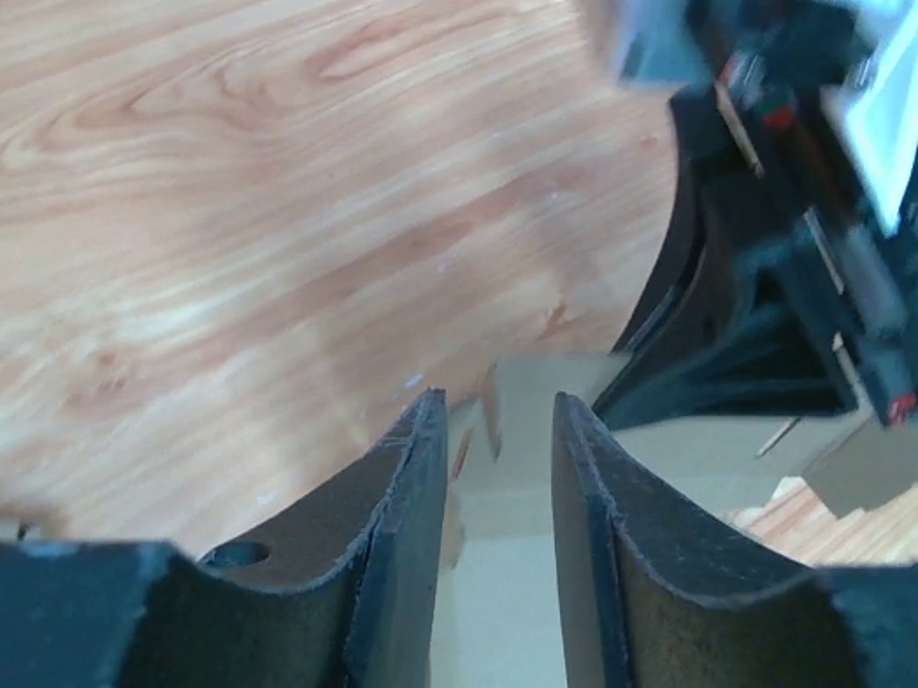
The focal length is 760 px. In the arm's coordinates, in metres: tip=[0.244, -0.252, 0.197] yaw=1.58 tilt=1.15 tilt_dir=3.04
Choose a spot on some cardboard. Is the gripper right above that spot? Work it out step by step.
Cardboard: pixel (725, 460)
Going straight down, the gripper lands at: (388, 460)
Gap right in the picture ≈ 0.115 m
Gap up in the picture ≈ -0.001 m
Picture right, in the arm's axes = (cos(yaw), sin(yaw)) = (cos(1.58), sin(1.58)) = (-0.009, 1.000)
Picture up, in the arm's axes = (-sin(yaw), cos(yaw)) = (-1.000, -0.009)
Move = gap right × picture right + gap up × picture up = 0.115 × (-0.009, 1.000) + (-0.001) × (-1.000, -0.009) = (0.000, 0.115) m
Target = tip + move = (0.244, -0.252) + (0.000, 0.115) = (0.244, -0.137) m
Distance to move = √(0.000² + 0.115²) = 0.115 m
Lined up (within 0.02 m)? 0.115 ≥ 0.02, so no
